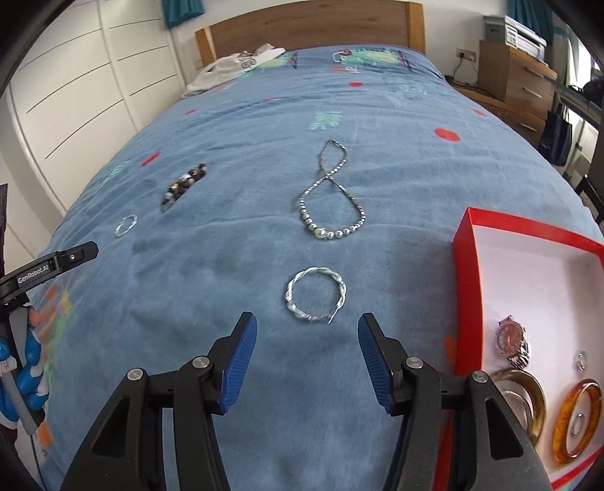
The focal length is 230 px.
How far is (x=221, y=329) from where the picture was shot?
14.3 centimetres

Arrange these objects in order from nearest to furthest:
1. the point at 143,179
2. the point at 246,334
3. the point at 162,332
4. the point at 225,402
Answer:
1. the point at 225,402
2. the point at 246,334
3. the point at 162,332
4. the point at 143,179

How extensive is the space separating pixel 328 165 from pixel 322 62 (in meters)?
1.03

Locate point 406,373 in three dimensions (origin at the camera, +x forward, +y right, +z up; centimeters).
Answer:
(7.0, 3.5, -4.1)

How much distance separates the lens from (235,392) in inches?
2.89

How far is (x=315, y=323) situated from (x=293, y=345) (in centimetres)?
1.9

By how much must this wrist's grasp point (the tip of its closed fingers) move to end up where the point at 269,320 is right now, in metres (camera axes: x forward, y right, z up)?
(0.013, -0.025, -0.003)

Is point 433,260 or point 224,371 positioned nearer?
point 224,371

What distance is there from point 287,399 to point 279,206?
0.16 meters

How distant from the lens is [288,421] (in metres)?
0.10

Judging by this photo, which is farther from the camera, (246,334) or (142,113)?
(142,113)

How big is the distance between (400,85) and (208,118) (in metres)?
0.55

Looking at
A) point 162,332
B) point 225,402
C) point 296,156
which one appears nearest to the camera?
point 225,402

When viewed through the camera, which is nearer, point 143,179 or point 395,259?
point 395,259

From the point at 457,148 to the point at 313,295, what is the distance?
0.948 ft

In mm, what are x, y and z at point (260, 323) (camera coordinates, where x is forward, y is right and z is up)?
(142, -30, -42)

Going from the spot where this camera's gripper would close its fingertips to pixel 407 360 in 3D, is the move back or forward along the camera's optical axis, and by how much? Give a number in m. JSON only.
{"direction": "back", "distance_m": 0.055}

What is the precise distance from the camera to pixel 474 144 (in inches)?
10.20

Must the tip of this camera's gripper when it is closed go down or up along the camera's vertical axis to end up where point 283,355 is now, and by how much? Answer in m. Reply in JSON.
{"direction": "down", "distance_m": 0.021}

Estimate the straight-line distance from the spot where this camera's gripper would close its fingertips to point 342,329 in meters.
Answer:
0.02

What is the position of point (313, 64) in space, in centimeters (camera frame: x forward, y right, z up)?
(83.6, 2.9, 93.3)

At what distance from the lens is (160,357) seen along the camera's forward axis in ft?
0.45

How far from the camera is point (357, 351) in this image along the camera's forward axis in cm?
12.3

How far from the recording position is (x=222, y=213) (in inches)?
8.37

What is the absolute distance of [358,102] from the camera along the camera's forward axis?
39.3cm

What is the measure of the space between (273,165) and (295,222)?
0.337 feet

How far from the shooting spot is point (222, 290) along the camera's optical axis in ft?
0.53
